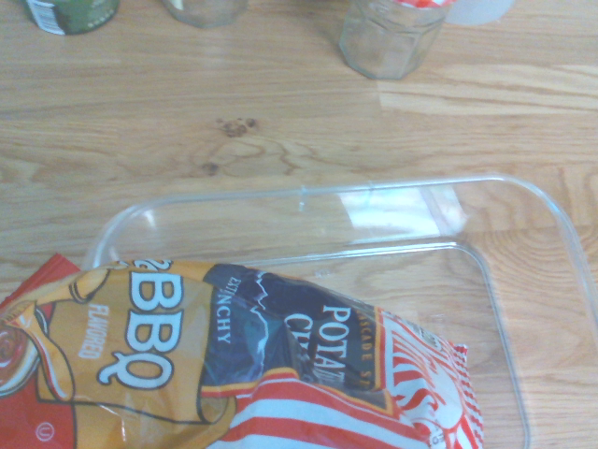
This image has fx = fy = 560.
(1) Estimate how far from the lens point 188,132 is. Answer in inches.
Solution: 16.7 in
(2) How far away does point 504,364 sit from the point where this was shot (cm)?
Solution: 38.2 cm
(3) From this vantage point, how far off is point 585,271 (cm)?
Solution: 33.7 cm
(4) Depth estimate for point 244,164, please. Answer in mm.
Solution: 419 mm
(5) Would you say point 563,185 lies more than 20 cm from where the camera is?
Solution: yes
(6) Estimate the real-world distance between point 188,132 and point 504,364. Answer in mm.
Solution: 276 mm
